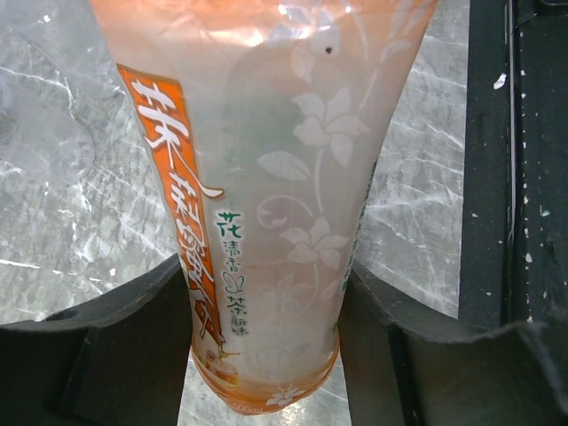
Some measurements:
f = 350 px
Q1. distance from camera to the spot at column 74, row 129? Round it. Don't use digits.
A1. Thirty-five centimetres.

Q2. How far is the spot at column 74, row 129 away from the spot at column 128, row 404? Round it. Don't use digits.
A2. Thirty-five centimetres.

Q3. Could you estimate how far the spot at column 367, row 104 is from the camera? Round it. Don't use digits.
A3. Six centimetres.

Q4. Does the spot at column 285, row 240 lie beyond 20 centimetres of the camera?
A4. No.

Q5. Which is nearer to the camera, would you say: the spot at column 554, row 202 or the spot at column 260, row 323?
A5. The spot at column 260, row 323.

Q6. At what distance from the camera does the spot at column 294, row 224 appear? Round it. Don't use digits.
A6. Eight centimetres.

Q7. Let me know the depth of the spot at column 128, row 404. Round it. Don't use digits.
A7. Eight centimetres.

